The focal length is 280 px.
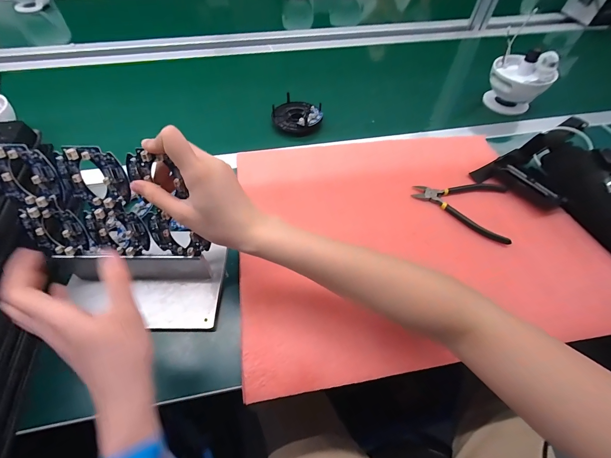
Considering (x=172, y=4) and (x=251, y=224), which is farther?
(x=172, y=4)

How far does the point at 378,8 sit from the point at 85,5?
1345 mm

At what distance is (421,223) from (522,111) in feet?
1.39

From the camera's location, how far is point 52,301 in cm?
22.4

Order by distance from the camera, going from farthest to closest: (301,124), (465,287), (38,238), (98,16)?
1. (98,16)
2. (301,124)
3. (38,238)
4. (465,287)

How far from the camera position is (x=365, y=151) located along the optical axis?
0.52m

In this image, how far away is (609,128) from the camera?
0.59 m

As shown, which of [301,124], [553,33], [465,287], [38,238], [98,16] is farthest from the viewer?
[98,16]

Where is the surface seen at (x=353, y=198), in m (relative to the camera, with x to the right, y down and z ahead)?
(0.087, -0.056, 0.515)

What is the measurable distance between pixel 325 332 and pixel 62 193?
12.79 inches

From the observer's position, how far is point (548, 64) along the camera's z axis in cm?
58.6

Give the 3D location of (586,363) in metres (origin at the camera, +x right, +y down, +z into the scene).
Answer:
(0.212, 0.102, 0.215)

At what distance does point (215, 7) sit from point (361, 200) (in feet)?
3.84

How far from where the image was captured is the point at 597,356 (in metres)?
0.78

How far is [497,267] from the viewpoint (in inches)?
17.29

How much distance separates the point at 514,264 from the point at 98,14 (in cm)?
173.0

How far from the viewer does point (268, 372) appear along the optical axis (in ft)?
1.06

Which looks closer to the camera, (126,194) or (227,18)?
(126,194)

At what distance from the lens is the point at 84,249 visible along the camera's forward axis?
0.33 m

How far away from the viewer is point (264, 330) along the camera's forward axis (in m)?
0.35

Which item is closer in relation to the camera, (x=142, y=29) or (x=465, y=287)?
(x=465, y=287)

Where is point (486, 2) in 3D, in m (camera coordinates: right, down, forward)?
(0.542, -0.678, 0.849)

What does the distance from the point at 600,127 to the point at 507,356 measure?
713 millimetres
